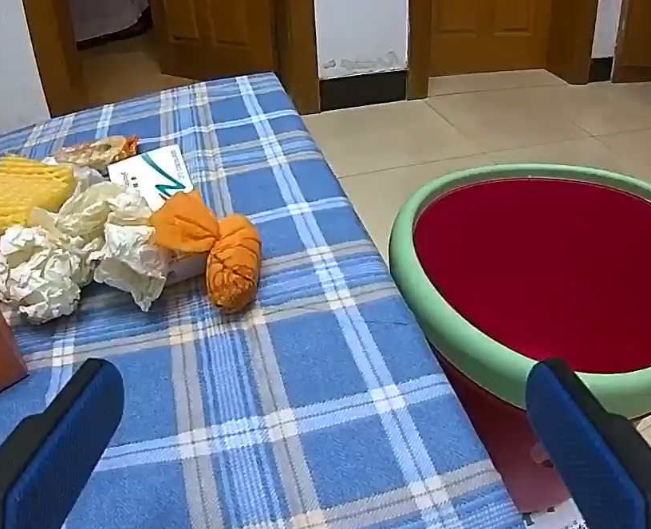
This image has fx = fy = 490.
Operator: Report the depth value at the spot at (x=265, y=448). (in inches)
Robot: 7.6 inches
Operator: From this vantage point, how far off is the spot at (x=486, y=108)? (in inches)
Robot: 69.4 inches
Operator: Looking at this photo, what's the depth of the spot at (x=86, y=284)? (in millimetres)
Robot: 271 millimetres
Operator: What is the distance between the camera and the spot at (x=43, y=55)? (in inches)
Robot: 52.6 inches
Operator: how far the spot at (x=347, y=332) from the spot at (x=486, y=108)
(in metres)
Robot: 1.760 metres
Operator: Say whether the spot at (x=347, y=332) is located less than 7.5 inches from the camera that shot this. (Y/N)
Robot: N
